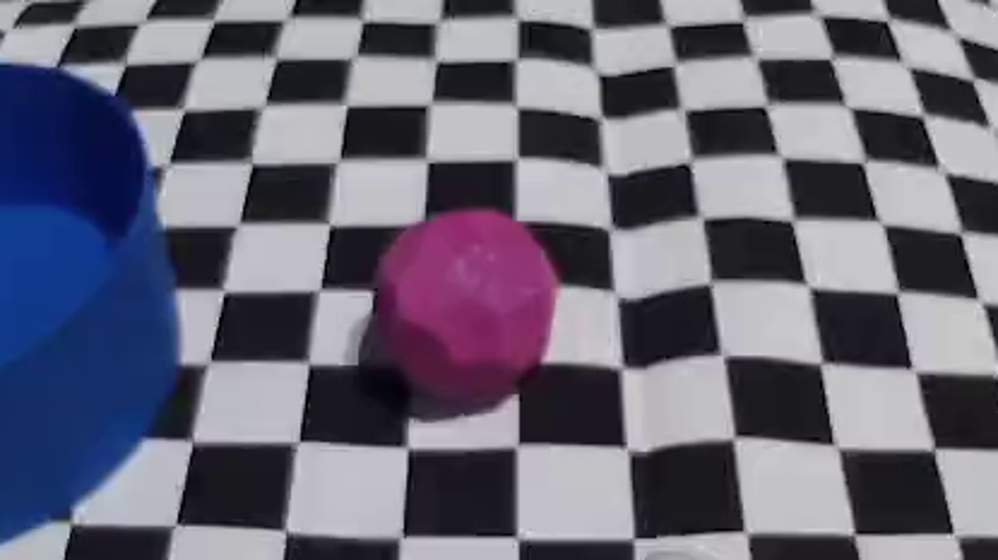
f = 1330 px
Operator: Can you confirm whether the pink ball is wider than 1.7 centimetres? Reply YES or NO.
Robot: YES
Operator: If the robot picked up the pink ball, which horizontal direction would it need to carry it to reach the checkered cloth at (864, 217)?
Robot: right
